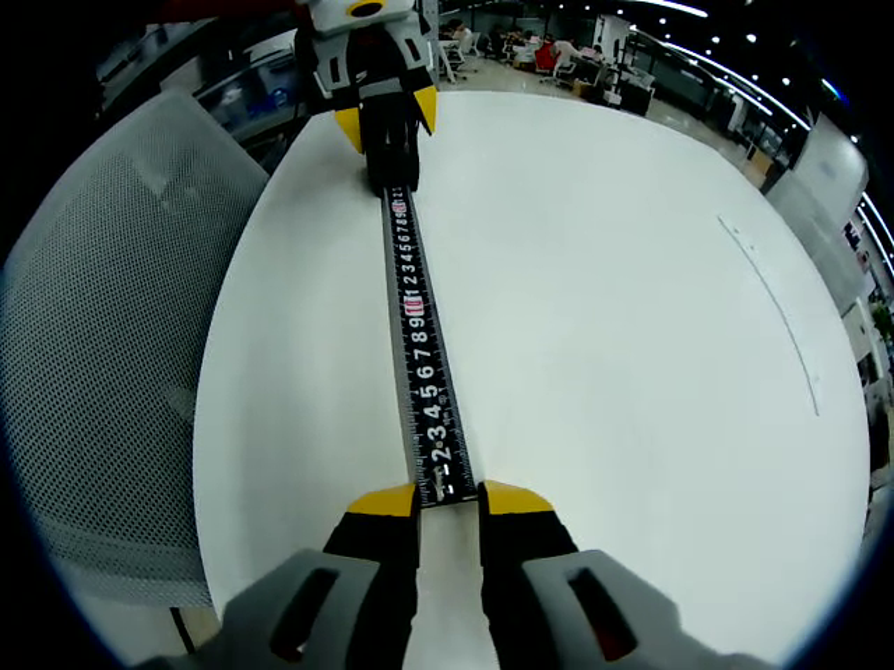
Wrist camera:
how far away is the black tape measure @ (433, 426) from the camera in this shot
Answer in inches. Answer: 5.1 inches.
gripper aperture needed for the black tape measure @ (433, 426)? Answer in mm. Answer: 26 millimetres.
